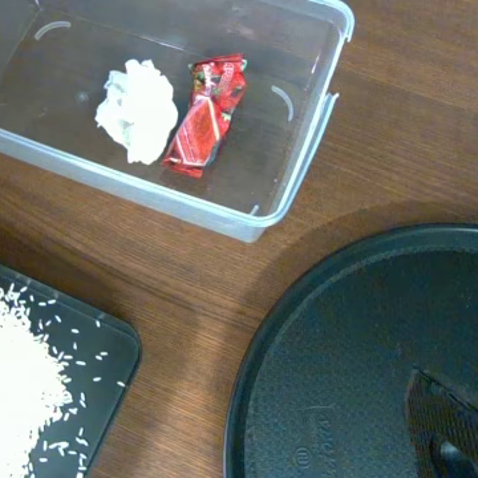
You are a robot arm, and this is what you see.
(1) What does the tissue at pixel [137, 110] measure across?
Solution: around 7 centimeters
